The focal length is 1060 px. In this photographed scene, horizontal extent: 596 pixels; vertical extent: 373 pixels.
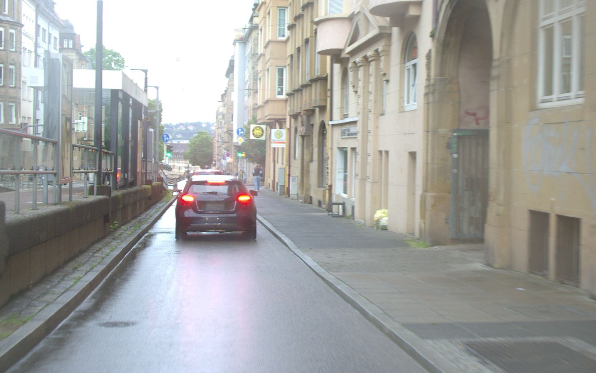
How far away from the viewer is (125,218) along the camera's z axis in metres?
24.0

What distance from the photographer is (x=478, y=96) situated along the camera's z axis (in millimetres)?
19980

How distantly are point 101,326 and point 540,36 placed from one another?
290 inches

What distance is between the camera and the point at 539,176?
14.6 metres

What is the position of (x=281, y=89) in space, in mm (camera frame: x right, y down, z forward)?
(-798, -5078, 58140)

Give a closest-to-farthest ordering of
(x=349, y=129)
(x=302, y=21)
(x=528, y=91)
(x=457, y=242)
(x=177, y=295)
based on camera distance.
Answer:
(x=177, y=295) < (x=528, y=91) < (x=457, y=242) < (x=349, y=129) < (x=302, y=21)

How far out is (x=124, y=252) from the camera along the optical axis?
730 inches

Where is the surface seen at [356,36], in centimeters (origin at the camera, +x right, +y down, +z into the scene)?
(184, -443, 3249)

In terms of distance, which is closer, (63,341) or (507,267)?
(63,341)

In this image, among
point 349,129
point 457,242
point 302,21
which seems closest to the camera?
point 457,242

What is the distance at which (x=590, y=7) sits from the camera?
13161mm

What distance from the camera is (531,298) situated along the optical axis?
1272 cm

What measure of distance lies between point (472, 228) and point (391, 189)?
261 inches

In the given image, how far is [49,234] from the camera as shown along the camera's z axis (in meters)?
12.0

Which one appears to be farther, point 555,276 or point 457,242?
point 457,242

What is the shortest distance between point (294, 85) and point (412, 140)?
34.8 metres

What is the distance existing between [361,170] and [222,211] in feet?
35.6

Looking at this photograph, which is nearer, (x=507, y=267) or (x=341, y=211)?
(x=507, y=267)

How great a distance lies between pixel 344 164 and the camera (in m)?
36.3

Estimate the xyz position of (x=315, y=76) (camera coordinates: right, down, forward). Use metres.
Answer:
(0.83, -4.42, 44.83)

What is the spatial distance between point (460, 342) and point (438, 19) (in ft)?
42.4

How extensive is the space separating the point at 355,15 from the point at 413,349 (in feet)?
80.3

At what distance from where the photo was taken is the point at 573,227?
44.1 feet
